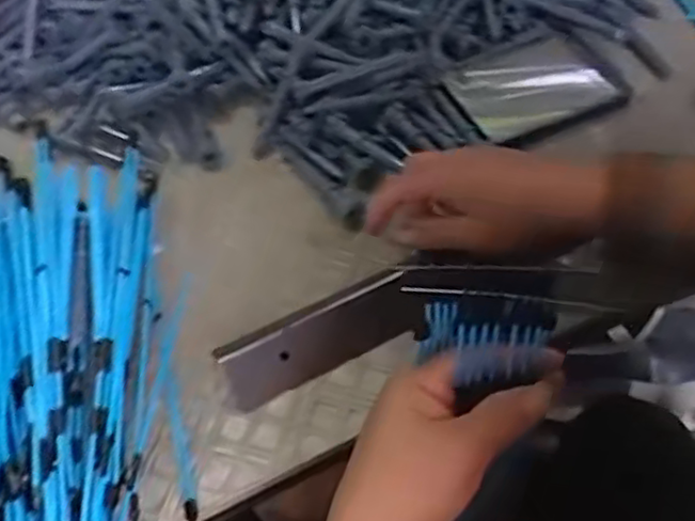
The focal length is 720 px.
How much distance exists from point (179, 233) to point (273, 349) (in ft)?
0.44

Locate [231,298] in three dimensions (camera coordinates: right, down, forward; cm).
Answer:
(-7.8, 2.5, 48.1)

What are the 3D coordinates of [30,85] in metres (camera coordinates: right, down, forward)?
(-0.270, -0.148, 0.612)

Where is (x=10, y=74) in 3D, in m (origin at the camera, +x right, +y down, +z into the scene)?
(-0.278, -0.153, 0.592)

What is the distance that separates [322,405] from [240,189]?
190 mm

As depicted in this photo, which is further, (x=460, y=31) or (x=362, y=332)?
(x=460, y=31)

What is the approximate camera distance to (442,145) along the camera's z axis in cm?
53.5

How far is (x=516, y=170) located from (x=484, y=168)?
19 mm

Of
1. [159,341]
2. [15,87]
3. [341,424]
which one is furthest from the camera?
[15,87]

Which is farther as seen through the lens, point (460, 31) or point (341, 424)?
point (460, 31)

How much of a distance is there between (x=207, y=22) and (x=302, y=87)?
0.406 feet

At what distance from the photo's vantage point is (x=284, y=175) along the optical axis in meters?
0.54

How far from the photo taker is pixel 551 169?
0.42 m

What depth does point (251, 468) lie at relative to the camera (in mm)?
410

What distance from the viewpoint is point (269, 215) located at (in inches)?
20.66

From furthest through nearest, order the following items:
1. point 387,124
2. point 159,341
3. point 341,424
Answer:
point 387,124, point 159,341, point 341,424

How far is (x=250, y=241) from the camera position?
514mm

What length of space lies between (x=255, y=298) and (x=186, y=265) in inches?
2.23

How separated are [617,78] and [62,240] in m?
0.43

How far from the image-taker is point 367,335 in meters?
0.45

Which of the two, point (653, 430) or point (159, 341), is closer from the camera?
point (159, 341)

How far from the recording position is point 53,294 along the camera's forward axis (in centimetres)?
41.1

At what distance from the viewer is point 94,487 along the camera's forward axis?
1.167 ft
